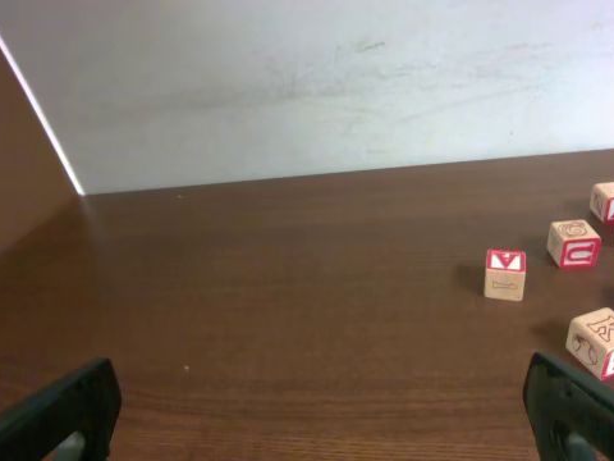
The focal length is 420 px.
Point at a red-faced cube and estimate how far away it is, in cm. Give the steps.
Pixel: (574, 242)
Endpoints: (574, 220), (574, 268)
Apparent size = 268 - 220 = 48 px
True size ≈ 4.2 cm
Depth = focal length × true size / apparent size = 420 × 4.2 / 48 = 36.8 cm
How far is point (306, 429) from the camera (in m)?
0.273
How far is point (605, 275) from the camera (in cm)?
35.5
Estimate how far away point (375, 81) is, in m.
0.562
